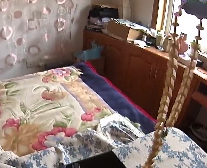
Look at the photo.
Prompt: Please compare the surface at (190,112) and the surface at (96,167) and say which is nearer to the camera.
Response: the surface at (96,167)

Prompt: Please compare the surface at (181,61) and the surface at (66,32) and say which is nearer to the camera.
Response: the surface at (181,61)

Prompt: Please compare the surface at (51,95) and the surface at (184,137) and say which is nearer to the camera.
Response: the surface at (184,137)

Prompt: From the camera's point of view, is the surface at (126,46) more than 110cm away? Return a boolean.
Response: true

